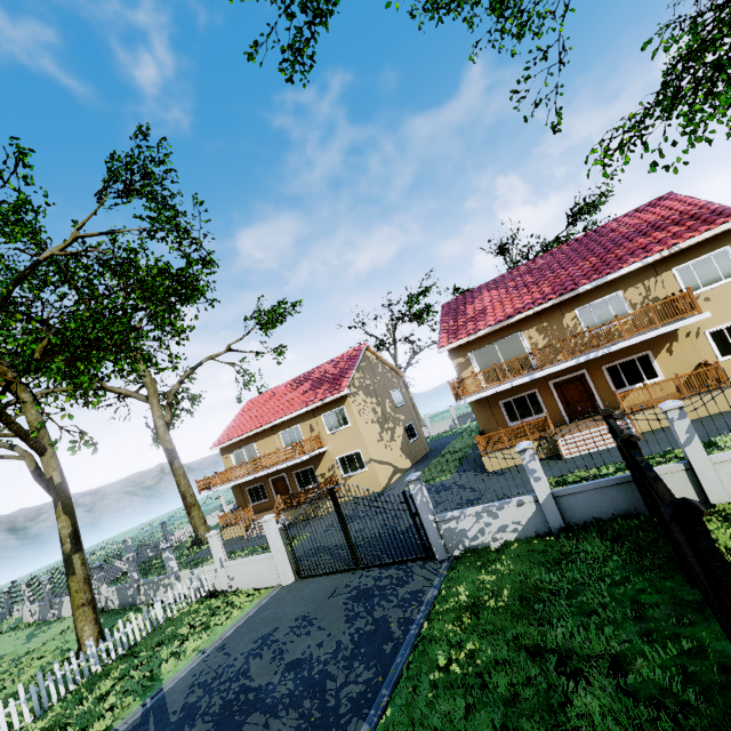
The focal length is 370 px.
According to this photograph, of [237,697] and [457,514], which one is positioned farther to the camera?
[457,514]

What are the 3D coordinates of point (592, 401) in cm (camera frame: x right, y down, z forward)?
(1096, 174, 1767)

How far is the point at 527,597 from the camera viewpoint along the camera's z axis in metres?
7.38

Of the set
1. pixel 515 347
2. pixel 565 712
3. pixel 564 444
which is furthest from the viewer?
pixel 515 347

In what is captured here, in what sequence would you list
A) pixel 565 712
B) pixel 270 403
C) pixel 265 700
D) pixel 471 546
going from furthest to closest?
1. pixel 270 403
2. pixel 471 546
3. pixel 265 700
4. pixel 565 712

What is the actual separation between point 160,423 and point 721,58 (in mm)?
36809

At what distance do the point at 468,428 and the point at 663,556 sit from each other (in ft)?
92.7

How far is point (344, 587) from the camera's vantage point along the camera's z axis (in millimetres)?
11352

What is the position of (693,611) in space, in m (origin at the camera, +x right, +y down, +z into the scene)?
(4.93, 3.70, 5.49)

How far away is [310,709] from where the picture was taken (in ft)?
22.4

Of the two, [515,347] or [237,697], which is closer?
[237,697]

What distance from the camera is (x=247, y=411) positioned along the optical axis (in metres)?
31.2

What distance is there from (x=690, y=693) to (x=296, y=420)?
23.2 metres

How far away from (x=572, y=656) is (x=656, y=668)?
1236 mm

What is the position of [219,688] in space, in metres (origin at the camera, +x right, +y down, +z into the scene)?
(-3.43, 7.60, 8.61)

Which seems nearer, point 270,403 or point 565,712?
point 565,712

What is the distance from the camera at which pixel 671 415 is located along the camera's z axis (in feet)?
26.9

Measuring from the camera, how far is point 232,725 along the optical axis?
719cm

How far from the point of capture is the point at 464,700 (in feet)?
18.2

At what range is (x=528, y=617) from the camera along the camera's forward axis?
679 cm

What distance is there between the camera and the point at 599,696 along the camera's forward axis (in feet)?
15.5

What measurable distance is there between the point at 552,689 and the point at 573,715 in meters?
0.70

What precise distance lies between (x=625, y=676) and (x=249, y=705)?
708 centimetres
